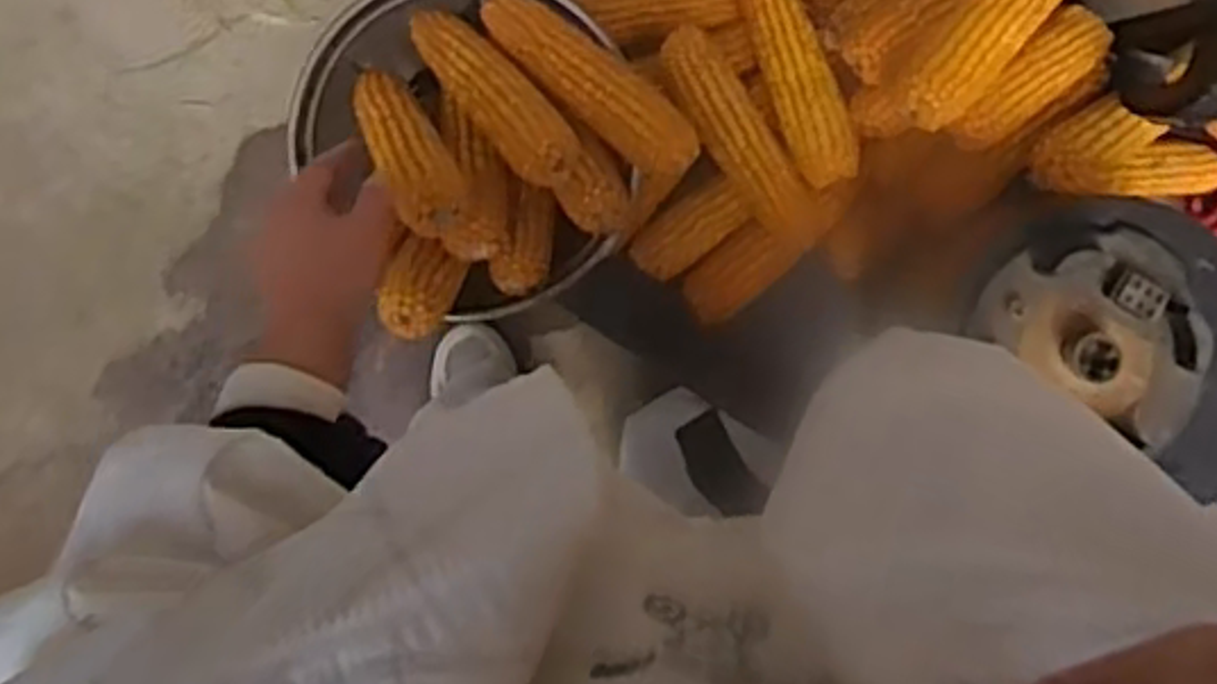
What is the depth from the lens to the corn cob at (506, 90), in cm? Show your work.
Edges: (422, 11), (569, 182)
Actual span parallel to the image plane ≈ 14.8 cm
Span in the image = √((569 − 422)² + (182 − 11)²) = 225 px
Focal length ≈ 1260 px
Distance from the camera = focal length × actual span / span in the image = 1260 × 14.8 / 225 = 82.9 cm
